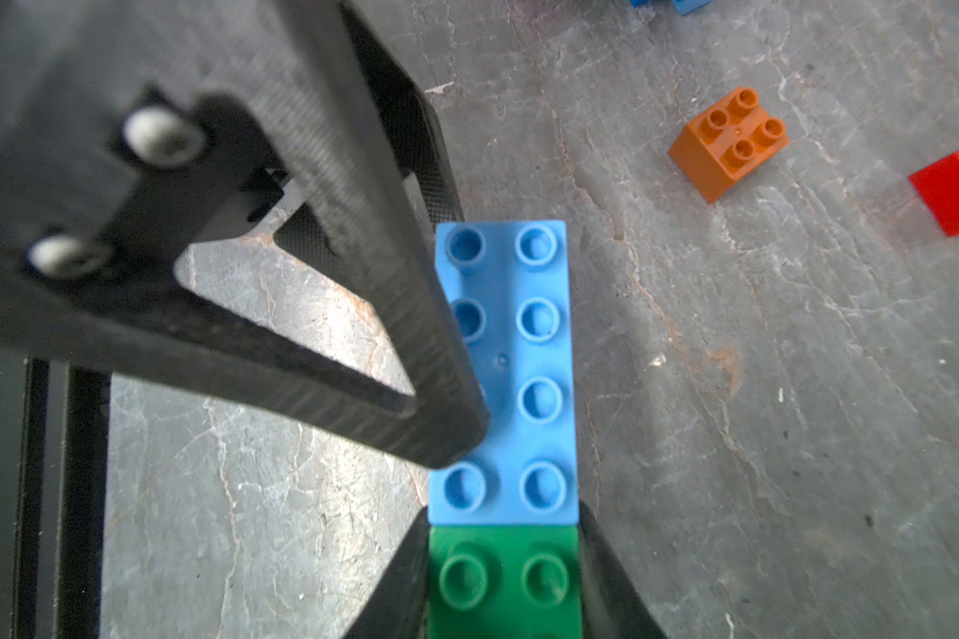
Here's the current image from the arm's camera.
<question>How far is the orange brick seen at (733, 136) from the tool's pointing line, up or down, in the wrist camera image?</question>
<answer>up: 3.3 in</answer>
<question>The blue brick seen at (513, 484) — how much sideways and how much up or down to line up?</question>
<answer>right: 0.1 in; up: 1.0 in</answer>
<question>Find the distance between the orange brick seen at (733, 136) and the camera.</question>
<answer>6.1 in</answer>
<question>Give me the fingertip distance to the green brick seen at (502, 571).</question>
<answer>0.9 in</answer>
